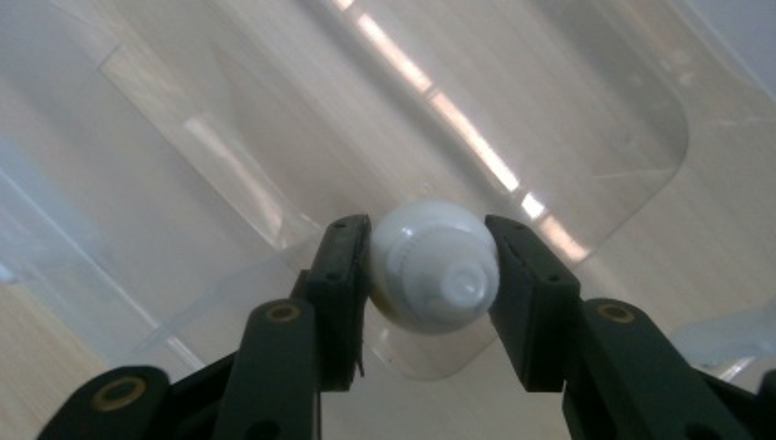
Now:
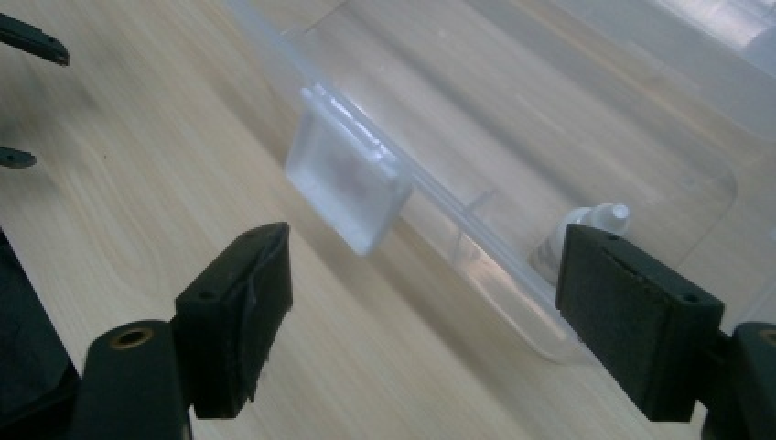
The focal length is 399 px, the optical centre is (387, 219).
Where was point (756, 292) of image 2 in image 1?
[666, 292]
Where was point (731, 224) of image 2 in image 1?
[663, 202]
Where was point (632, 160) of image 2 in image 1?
[553, 102]
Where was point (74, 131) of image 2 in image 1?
out of view
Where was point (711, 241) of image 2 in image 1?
[631, 225]
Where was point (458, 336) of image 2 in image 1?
hidden
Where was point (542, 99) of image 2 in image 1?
out of view
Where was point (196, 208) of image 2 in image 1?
out of view
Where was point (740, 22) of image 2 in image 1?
out of view
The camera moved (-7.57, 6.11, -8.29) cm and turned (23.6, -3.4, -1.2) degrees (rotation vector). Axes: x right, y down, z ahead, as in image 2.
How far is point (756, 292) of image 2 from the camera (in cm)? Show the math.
Match in image 1: (666, 292)
Lens distortion: small
With the camera's turn undone = (666, 292) rotated by (-23.6, 3.4, 1.2) degrees = (760, 506)
Parallax in y = 506 - 292 = 214 px
Pixels from centre = 506 - 219 = 287 px
Depth = (focal length * move down - pixels from centre * move ahead) / parallax = (399 * 6.11 - 287 * (-8.29)) / 214 = (2437.89 - (-2379.23)) / 214 = 4817.12 / 214 = 22.5 cm
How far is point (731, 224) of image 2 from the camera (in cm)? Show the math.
Match in image 1: (663, 202)
Lens distortion: small
With the camera's turn undone = (663, 202) rotated by (-23.6, 3.4, 1.2) degrees = (721, 384)
Parallax in y = 384 - 224 = 160 px
Pixels from centre = 384 - 219 = 165 px
Depth = (focal length * move down - pixels from centre * move ahead) / parallax = (399 * 6.11 - 165 * (-8.29)) / 160 = (2437.89 - (-1367.85)) / 160 = 3805.74 / 160 = 23.8 cm
